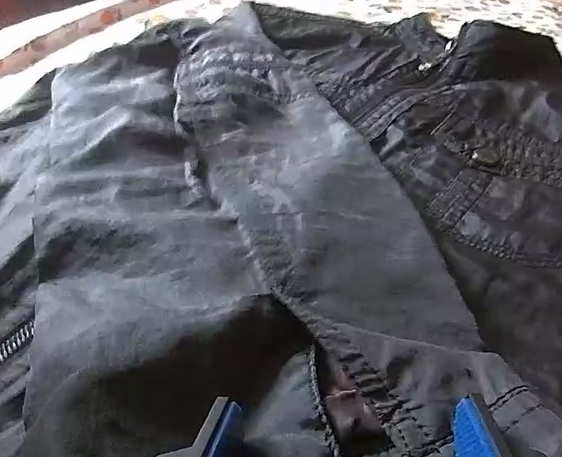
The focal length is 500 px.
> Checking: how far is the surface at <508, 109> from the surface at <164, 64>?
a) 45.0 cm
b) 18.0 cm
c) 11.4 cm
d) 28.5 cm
d
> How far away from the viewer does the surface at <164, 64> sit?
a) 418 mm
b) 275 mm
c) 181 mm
a
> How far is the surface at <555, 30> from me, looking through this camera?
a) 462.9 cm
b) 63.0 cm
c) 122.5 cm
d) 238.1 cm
b
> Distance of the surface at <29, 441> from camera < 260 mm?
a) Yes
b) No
a
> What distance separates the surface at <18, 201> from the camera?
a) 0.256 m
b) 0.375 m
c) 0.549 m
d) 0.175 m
a
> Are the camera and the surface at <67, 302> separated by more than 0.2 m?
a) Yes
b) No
b
